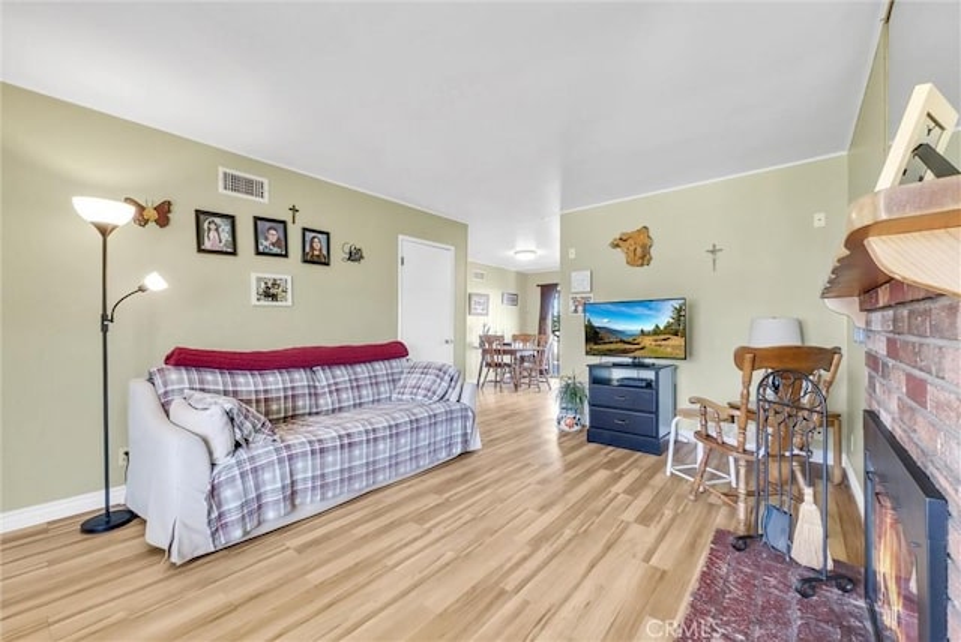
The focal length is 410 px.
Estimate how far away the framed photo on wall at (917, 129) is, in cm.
79.9
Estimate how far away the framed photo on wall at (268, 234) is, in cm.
322.2
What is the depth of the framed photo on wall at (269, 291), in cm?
323.6
